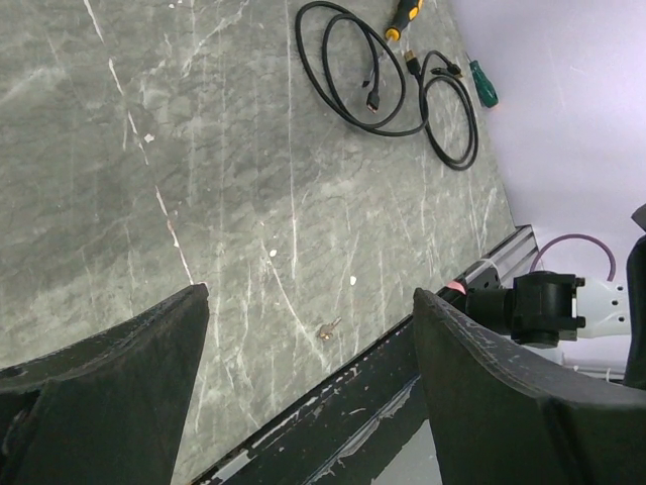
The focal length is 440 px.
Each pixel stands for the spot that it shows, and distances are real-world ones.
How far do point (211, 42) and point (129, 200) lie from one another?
0.167 m

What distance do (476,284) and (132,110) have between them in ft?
1.637

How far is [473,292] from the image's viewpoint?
595mm

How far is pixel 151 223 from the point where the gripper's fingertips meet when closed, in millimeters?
223

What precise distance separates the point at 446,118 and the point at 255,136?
357 mm

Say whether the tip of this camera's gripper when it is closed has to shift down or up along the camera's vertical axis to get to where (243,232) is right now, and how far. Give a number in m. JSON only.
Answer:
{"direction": "up", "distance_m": 0.027}

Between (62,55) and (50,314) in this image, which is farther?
(62,55)

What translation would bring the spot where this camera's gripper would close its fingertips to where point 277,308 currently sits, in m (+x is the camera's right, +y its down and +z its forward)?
(-0.037, 0.042, 0.249)

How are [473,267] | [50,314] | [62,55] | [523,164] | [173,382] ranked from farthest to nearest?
[523,164] > [473,267] > [62,55] > [50,314] > [173,382]

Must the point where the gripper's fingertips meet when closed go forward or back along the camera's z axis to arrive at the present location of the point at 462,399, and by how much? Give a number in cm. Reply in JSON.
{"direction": "back", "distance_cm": 5.6}

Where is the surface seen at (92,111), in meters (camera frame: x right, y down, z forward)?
(-0.165, -0.094, 0.313)

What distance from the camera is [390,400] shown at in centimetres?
48.1

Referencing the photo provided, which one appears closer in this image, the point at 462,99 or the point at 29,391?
the point at 29,391

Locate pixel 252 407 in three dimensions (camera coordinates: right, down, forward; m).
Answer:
(-0.059, 0.139, 0.367)

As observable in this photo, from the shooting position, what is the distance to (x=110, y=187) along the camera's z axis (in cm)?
31.4

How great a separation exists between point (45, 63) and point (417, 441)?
1.652 feet

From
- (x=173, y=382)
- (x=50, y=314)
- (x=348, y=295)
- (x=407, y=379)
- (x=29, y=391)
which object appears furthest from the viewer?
(x=407, y=379)

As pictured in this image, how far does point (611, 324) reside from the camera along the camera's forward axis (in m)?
0.464

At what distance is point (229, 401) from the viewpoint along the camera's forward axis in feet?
1.162

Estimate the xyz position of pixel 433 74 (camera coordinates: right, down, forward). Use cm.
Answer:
(16.2, -24.6, 63.6)

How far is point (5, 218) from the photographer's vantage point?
270 millimetres

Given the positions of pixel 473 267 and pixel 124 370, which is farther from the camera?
pixel 473 267

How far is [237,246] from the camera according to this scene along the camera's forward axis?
0.379m

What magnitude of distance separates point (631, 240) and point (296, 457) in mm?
641

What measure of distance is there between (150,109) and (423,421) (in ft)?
1.432

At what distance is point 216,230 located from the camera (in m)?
0.368

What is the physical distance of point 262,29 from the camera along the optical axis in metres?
0.431
